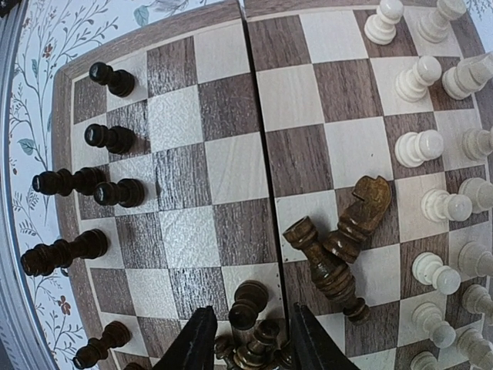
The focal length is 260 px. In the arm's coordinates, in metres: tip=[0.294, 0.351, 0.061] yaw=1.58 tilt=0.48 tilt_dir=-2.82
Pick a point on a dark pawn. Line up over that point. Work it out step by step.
Dark pawn: at (120, 82)
Where the gripper would land: (253, 311)
Error right in the picture ≈ -0.071 m
Error up in the picture ≈ 0.109 m
Picture right, in the arm's axes = (cos(yaw), sin(yaw)) = (cos(1.58), sin(1.58)) = (-0.009, 1.000)
Picture up, in the arm's axes = (-sin(yaw), cos(yaw)) = (-1.000, -0.009)
Move = error right × picture right + error up × picture up = -0.071 × (-0.009, 1.000) + 0.109 × (-1.000, -0.009) = (-0.108, -0.072) m
Goal = tip + move = (0.294, 0.351) + (-0.108, -0.072) = (0.186, 0.279) m
Distance to move = √((-0.108)² + (-0.072)²) = 0.130 m
Lined up already (within 0.02 m)? 0.130 ≥ 0.02, so no
